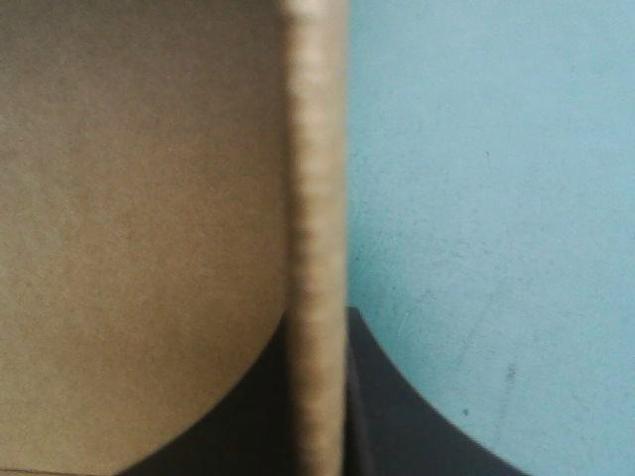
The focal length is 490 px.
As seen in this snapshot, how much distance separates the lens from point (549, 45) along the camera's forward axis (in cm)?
35.6

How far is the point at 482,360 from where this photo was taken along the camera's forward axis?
1.039 feet

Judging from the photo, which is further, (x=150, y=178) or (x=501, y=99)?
(x=501, y=99)

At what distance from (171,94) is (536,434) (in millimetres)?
291

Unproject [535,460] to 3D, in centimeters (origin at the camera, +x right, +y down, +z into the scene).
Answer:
(13.3, 14.9, 30.0)

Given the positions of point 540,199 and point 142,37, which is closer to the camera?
point 142,37

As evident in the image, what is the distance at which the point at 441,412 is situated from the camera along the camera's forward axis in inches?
12.31

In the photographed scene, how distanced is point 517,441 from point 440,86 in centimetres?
24.3

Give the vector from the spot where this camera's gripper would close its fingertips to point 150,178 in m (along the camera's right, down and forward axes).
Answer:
(-0.054, -0.044, 0.035)

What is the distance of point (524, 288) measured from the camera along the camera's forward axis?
0.323 metres

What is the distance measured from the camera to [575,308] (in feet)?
1.039

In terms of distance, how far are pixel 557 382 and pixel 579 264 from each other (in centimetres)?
7.7

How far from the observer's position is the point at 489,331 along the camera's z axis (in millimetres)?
320

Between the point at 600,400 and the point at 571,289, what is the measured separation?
0.225 ft

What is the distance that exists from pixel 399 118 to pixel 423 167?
41mm

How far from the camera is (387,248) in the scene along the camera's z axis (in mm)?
341

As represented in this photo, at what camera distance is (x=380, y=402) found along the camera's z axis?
79 millimetres

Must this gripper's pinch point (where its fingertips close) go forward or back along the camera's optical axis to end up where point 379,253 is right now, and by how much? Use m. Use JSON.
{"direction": "forward", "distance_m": 0.218}

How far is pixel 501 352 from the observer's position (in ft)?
1.038

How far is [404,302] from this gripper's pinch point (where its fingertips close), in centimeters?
21.8

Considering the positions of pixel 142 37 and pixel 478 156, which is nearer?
pixel 142 37

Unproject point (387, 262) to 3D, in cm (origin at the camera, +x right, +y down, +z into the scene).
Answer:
(4.9, 3.3, 33.9)

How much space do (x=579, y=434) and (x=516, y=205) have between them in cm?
14.6

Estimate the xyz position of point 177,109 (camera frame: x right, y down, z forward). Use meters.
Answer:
(-0.043, -0.033, 0.152)

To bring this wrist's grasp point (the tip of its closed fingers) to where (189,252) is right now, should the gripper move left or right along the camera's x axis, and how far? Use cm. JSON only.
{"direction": "left", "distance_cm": 4.3}
